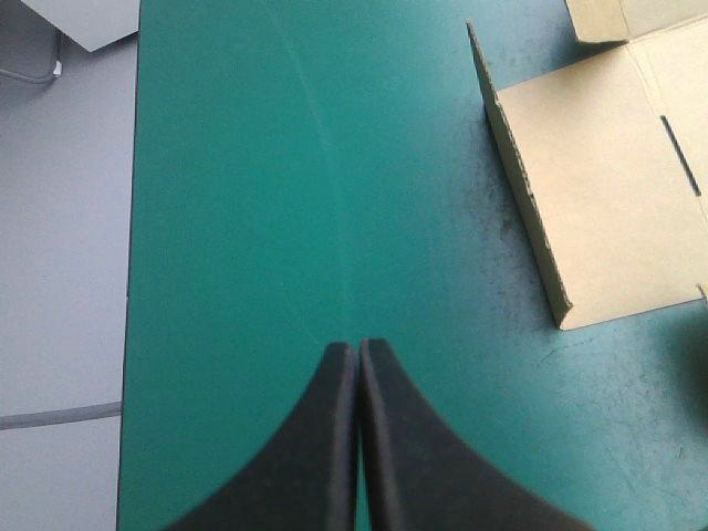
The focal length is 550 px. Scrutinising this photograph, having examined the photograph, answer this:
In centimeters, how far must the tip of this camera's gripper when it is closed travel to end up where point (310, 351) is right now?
28.2

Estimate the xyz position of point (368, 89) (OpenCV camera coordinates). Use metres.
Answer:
(0.016, -0.118, 0.435)

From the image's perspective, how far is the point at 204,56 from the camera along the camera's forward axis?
498 mm

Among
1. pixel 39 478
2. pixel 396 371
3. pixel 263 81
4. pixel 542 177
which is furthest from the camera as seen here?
pixel 39 478

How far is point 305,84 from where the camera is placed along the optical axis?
45.5cm

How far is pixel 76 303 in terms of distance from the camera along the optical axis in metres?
1.349

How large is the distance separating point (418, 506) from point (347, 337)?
1.086 ft

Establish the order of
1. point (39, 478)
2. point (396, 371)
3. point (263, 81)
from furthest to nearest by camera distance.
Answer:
1. point (39, 478)
2. point (263, 81)
3. point (396, 371)

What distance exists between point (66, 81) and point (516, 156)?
1.558 meters

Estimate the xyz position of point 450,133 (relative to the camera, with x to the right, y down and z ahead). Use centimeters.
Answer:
(7.5, -7.7, 40.4)

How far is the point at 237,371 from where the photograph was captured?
0.411 meters

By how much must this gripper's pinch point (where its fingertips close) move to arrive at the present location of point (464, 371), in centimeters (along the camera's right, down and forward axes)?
(7.4, 5.6, 24.0)

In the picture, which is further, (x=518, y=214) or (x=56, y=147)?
(x=56, y=147)

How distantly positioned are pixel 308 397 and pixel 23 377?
151.9cm

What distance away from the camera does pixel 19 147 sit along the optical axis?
1548 millimetres

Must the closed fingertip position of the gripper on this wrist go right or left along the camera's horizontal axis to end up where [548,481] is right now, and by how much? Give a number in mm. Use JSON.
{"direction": "right", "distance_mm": 117}

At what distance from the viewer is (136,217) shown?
0.477 meters

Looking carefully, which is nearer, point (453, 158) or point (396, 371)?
point (396, 371)

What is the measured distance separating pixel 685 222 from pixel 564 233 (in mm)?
69

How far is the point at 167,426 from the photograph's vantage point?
41.8 cm

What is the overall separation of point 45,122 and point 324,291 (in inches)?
56.83

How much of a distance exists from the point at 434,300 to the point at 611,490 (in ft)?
0.492

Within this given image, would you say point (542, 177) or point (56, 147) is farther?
point (56, 147)

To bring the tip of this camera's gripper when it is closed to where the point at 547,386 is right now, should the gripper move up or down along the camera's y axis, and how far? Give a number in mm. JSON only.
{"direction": "down", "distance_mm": 61}

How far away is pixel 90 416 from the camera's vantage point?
1.263 m

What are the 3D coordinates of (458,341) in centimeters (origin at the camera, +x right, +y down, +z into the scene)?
(7.3, 6.9, 36.6)

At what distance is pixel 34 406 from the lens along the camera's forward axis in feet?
4.336
